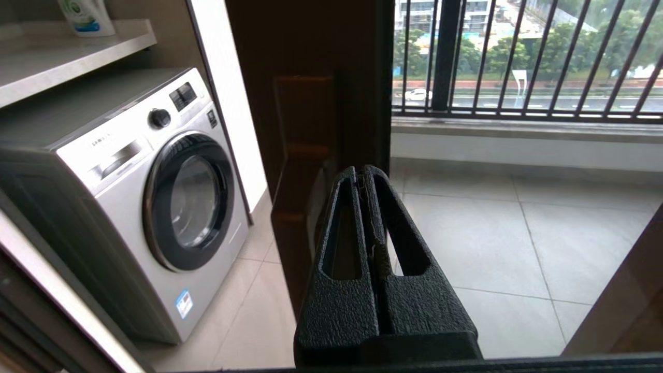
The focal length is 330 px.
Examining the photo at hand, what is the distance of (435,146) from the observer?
1.88 meters

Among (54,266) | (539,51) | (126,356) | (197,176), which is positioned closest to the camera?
(54,266)

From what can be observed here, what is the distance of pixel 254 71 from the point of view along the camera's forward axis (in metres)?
0.18

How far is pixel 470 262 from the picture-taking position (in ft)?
4.68

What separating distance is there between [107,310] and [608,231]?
81.86 inches

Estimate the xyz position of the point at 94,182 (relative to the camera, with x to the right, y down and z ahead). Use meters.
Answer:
(-0.585, -0.018, 0.816)

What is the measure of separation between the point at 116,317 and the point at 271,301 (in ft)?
1.80

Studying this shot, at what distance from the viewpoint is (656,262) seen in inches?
10.85

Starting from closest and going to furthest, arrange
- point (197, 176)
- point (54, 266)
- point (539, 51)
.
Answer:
point (54, 266) < point (197, 176) < point (539, 51)

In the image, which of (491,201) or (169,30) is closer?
(169,30)

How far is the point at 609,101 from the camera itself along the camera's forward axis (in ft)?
5.42

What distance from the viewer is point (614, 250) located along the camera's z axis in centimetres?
141.0

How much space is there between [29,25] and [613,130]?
2.64 m

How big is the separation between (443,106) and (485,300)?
1.07 m

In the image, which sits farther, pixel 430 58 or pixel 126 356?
pixel 430 58

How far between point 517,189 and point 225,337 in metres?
1.58

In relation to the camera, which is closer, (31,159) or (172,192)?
(31,159)

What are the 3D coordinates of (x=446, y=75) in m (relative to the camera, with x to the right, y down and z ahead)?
(0.619, -0.606, 1.767)

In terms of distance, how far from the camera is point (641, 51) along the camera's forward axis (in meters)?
1.51

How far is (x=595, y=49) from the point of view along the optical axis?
1.54m

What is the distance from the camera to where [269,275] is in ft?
4.82

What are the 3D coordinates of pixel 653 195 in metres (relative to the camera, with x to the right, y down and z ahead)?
(1.613, 0.031, 1.635)

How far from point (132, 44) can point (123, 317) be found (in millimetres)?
965
